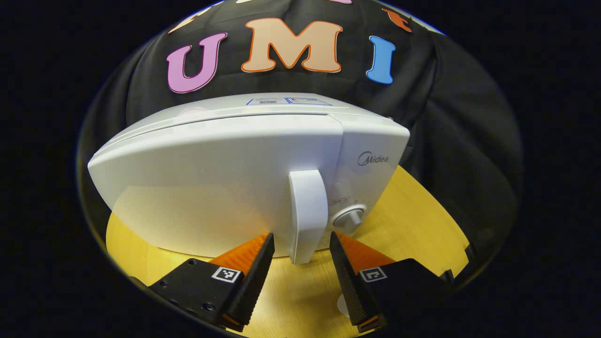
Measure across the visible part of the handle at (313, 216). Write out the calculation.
Actual size ≈ 2.2 cm
Opposite edges: (292, 216), (328, 216)
Apparent size = 328 - 292 = 36 px
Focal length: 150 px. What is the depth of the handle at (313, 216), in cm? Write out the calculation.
Distance = focal length · actual size / apparent size = 150 · 2.2 / 36 = 9.2 cm
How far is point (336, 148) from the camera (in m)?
0.09
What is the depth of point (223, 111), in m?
0.10
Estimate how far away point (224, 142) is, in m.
0.07
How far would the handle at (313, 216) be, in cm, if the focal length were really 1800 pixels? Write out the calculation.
Distance = focal length · actual size / apparent size = 1800 · 2.2 / 36 = 110.0 cm
